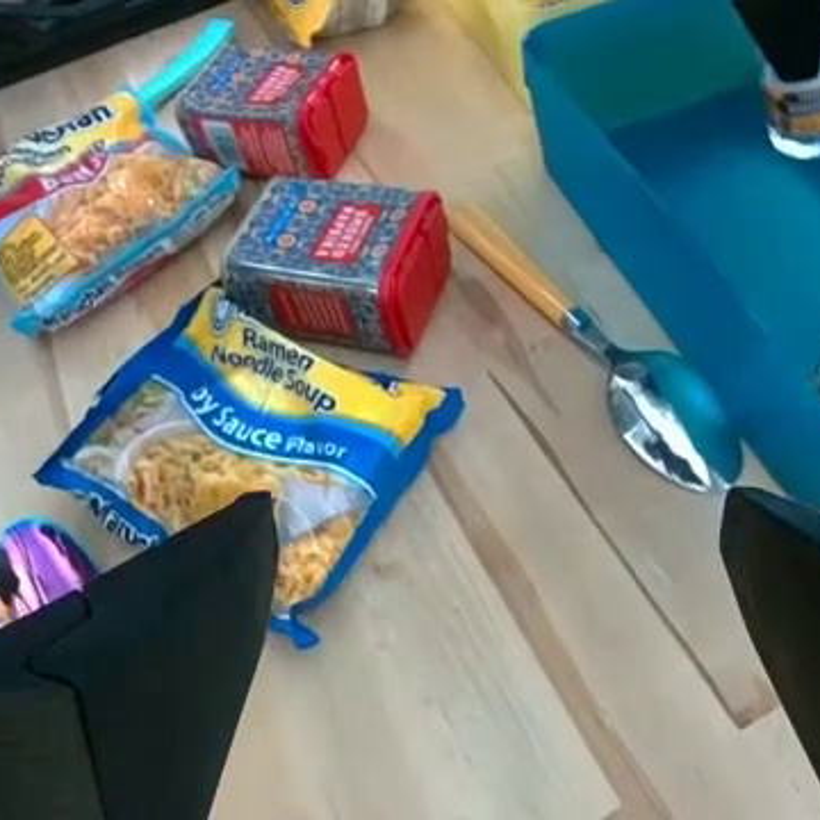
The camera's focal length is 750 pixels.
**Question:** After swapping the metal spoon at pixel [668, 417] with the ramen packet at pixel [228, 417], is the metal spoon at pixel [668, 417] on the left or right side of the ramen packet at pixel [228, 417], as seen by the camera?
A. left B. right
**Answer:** A.

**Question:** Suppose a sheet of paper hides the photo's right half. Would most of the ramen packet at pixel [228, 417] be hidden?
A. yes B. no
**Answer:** B.

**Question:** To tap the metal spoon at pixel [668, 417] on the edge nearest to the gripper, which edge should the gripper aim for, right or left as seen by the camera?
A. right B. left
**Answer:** B.

